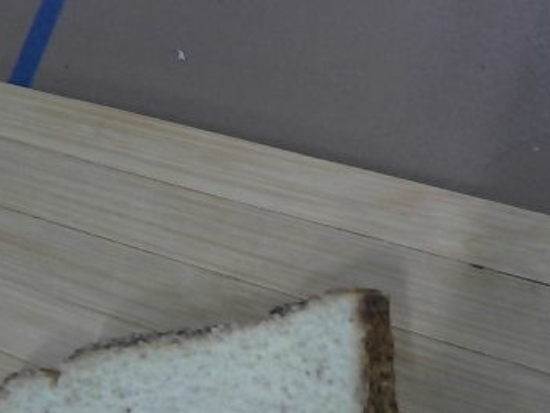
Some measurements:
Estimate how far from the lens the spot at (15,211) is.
~254 millimeters
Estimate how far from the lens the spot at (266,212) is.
~226 millimeters
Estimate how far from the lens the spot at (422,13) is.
~242 millimeters
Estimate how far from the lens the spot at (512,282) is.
~198 millimeters
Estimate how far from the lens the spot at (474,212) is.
~207 millimeters
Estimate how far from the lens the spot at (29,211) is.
~252 millimeters
